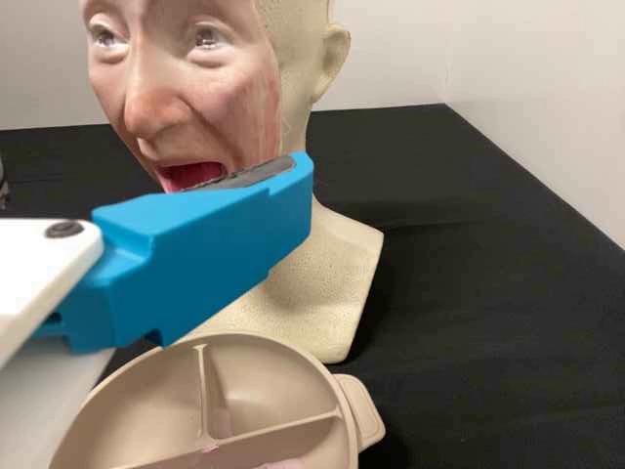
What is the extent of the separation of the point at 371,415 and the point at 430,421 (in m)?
0.062

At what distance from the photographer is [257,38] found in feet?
0.723

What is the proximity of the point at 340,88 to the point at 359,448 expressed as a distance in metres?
0.779

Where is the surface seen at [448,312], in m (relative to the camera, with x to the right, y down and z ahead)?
(0.117, 0.076, 0.379)

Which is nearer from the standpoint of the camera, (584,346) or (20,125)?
(584,346)

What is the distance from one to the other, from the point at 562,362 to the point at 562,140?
0.316m

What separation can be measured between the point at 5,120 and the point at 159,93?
0.913 m

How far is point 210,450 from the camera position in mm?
246

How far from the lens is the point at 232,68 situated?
0.218 meters

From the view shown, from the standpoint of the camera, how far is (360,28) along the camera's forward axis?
832 millimetres

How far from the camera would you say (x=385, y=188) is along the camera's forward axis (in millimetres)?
590

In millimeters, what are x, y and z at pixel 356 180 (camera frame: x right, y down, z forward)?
(56, -71, 617)

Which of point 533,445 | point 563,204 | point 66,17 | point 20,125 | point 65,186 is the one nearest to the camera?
point 533,445

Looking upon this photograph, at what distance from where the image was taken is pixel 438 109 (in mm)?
859

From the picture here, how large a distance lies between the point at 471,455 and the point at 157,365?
0.221 metres

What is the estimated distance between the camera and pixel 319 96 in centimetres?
30.5

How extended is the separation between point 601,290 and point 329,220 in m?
0.257

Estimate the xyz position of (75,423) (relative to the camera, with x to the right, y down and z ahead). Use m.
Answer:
(-0.151, 0.122, 0.265)

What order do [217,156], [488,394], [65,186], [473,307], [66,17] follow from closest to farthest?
[217,156], [488,394], [473,307], [65,186], [66,17]

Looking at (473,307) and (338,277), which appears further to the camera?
(473,307)

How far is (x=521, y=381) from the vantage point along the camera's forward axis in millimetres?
315

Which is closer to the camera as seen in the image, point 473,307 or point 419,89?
point 473,307

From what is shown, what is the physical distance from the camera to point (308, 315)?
1.110 ft
